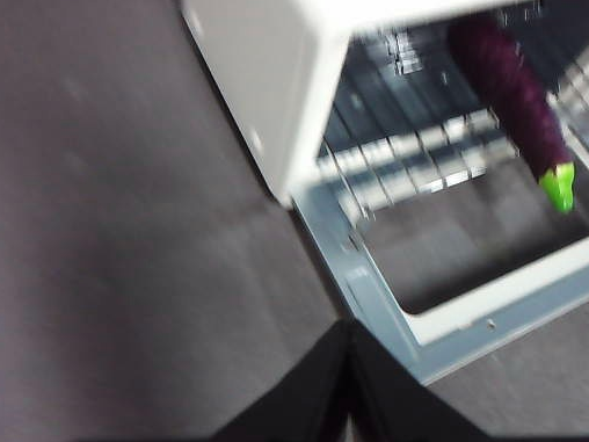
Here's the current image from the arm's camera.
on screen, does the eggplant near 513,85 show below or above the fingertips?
Above.
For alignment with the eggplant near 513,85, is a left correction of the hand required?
No.
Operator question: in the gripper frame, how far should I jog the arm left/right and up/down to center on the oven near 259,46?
Left: 53 millimeters; up: 64 millimeters.
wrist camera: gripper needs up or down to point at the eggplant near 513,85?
Up.
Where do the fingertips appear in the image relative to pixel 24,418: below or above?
Above.
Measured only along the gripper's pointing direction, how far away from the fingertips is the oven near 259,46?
225 millimeters.
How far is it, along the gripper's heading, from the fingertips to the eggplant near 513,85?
280 millimeters.
